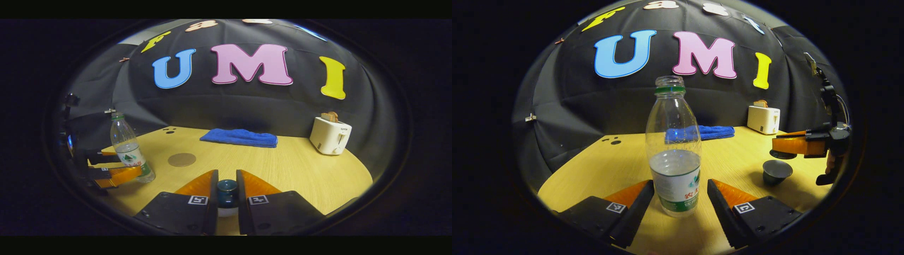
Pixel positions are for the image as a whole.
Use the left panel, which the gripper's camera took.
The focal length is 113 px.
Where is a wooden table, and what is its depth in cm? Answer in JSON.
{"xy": [300, 170], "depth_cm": 28.6}
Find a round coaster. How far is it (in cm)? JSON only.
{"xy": [181, 160], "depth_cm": 37.5}
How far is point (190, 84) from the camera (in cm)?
58.3
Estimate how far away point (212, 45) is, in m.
0.449
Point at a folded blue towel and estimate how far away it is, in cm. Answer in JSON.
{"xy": [240, 137], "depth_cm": 56.1}
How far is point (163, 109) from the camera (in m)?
0.713
